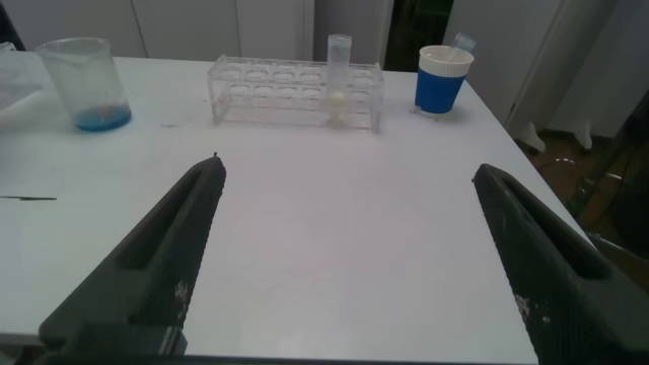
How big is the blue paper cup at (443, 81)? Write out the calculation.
Physical span ≈ 10.0 cm
Opposite edges: (440, 112), (447, 47)
Apparent span = √((447 − 440)² + (112 − 47)²) = 65 px
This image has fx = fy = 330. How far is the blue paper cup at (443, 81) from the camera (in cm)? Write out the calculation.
Depth = focal length × physical span / apparent span = 330 × 10.0 / 65 = 50.8 cm
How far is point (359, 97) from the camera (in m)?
0.481
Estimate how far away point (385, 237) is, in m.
0.322
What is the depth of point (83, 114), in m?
0.425
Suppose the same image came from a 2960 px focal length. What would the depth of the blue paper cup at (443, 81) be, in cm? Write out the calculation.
Depth = focal length × physical span / apparent span = 2960 × 10.0 / 65 = 455.4 cm
